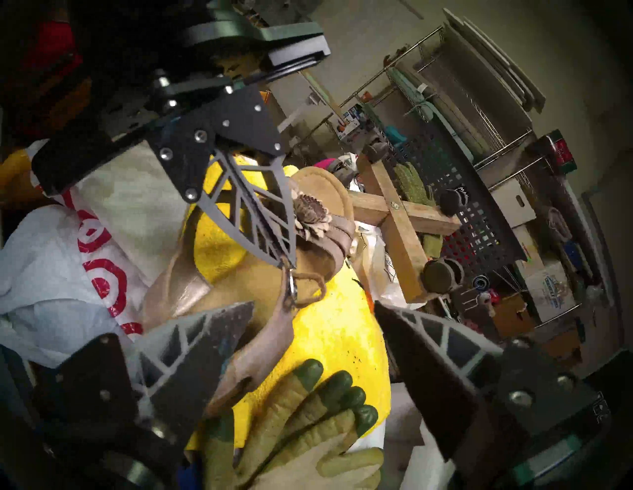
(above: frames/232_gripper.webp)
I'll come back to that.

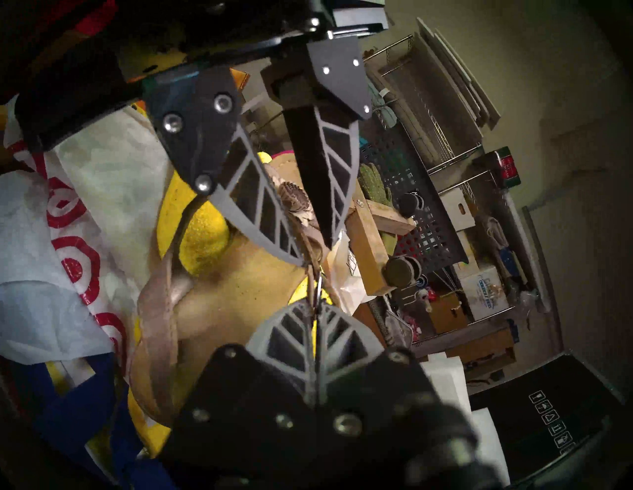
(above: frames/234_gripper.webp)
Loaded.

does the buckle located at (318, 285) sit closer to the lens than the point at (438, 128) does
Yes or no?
yes

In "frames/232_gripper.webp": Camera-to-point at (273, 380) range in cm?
Around 18.5 centimetres.

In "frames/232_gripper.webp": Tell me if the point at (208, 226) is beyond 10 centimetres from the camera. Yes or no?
yes

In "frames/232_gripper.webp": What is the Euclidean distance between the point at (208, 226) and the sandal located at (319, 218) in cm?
That's roughly 9.8 centimetres.

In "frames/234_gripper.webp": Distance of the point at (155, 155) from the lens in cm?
I'd estimate 17.0 centimetres.

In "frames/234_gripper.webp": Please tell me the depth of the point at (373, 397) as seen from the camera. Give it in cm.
Its depth is about 5.1 centimetres.

